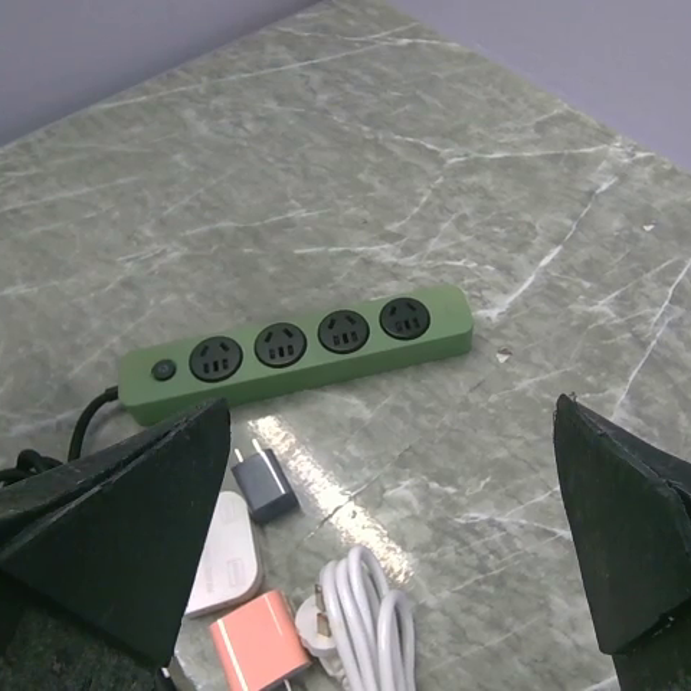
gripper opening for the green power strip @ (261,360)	2.0 inches.
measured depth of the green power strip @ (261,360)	15.3 inches.
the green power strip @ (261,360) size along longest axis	9.7 inches.
